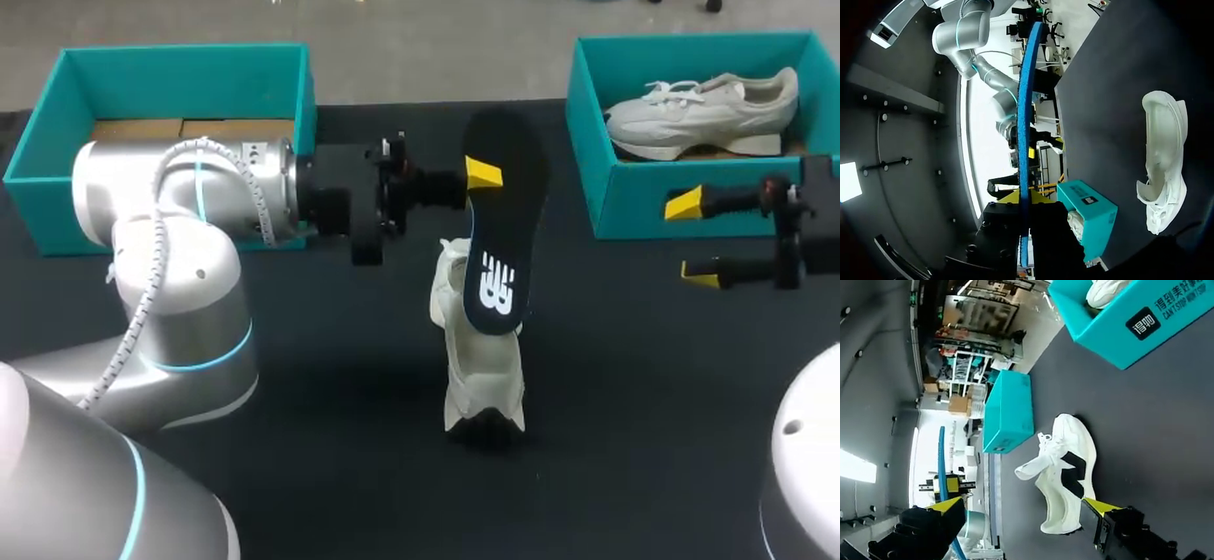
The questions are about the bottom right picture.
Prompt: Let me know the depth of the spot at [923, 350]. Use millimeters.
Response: 3440

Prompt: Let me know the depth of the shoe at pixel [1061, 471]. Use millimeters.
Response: 312

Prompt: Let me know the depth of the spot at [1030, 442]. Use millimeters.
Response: 655

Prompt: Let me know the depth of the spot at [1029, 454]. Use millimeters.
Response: 646

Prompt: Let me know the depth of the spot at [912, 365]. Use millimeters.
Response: 3422

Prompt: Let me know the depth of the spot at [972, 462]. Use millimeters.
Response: 2123

